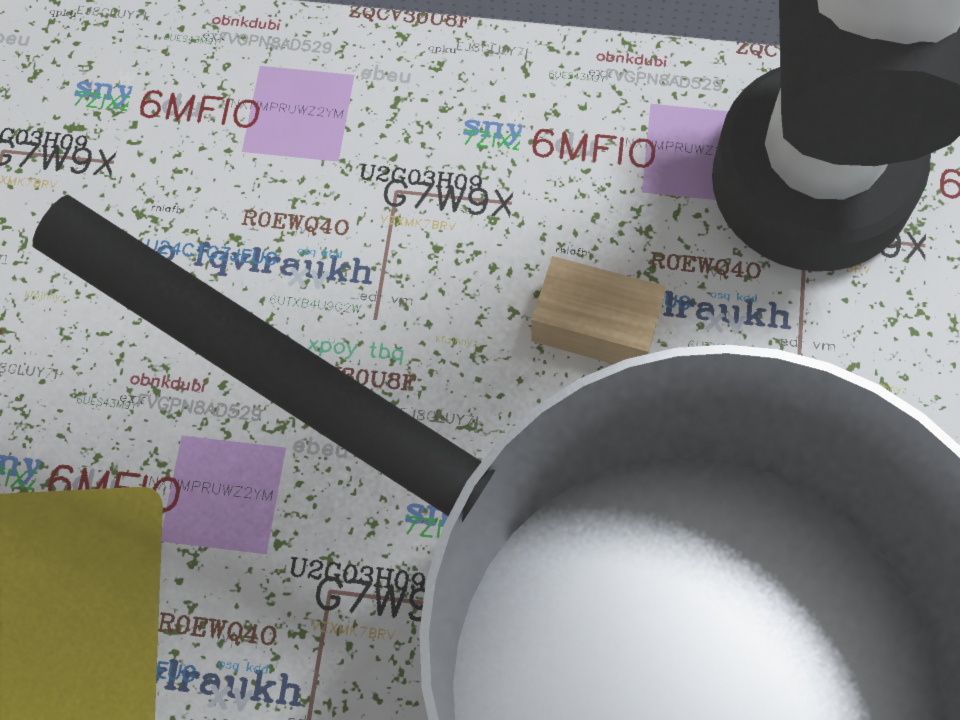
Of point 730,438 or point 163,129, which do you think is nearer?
point 730,438

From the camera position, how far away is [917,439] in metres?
0.481

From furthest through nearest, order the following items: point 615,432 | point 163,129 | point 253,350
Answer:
point 163,129 > point 615,432 > point 253,350

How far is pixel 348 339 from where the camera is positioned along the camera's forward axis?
611mm

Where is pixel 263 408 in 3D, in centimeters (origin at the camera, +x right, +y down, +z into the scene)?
(-9.1, 2.0, 60.1)

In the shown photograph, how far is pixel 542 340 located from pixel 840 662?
177mm

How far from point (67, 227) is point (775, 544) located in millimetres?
298

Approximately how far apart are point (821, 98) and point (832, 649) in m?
0.213

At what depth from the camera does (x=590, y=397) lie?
1.615 ft

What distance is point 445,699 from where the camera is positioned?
1.654 ft

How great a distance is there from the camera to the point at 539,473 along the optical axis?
535mm

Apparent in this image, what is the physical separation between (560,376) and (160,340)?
17.3 cm

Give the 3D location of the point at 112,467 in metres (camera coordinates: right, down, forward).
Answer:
(-0.153, 0.045, 0.593)

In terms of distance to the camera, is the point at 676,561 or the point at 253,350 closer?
the point at 253,350

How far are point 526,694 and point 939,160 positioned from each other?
0.299 m

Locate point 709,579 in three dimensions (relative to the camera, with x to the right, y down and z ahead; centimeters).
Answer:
(9.1, 8.7, 56.6)

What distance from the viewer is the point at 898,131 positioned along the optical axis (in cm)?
51.6

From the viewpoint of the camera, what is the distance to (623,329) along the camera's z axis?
0.584 metres

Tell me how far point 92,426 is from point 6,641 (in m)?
0.094

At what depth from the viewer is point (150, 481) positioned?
0.591 meters

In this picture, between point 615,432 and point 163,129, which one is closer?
point 615,432

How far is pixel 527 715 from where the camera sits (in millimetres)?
549

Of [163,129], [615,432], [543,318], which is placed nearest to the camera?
[615,432]
